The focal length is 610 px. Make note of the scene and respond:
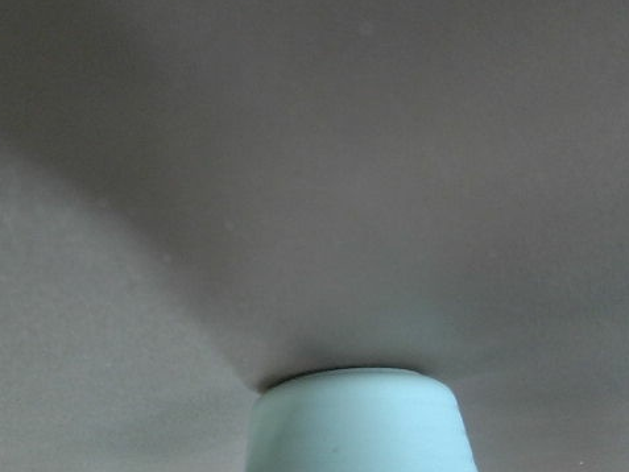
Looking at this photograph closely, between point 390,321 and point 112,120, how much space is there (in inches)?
3.11

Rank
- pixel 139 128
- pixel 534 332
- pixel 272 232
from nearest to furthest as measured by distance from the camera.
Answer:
1. pixel 139 128
2. pixel 272 232
3. pixel 534 332

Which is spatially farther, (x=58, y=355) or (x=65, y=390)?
(x=65, y=390)

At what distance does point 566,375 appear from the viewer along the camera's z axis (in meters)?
0.19

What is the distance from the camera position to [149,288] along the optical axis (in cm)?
10.0

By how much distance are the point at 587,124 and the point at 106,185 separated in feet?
0.19

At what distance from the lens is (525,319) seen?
0.14 meters

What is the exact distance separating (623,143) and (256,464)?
0.10m

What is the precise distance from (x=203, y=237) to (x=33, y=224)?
2.2 cm

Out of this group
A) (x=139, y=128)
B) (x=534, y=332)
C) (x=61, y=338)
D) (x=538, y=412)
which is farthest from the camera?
(x=538, y=412)

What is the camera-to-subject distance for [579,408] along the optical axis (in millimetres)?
244

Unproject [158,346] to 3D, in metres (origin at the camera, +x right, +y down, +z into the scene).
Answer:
(-0.032, 0.023, 0.125)

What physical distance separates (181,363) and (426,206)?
0.08 m

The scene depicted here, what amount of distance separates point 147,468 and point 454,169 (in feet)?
0.82

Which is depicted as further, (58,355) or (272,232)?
(58,355)

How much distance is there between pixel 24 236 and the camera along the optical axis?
8.1cm

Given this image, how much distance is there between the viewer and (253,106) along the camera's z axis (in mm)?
63

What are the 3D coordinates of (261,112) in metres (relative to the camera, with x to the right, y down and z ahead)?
(-0.006, -0.013, 0.064)

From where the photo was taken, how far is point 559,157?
78 mm

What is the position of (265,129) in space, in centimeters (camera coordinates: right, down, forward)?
(-0.5, -1.1, 6.7)

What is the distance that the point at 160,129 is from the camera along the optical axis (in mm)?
65

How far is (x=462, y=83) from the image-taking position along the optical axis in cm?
6.4
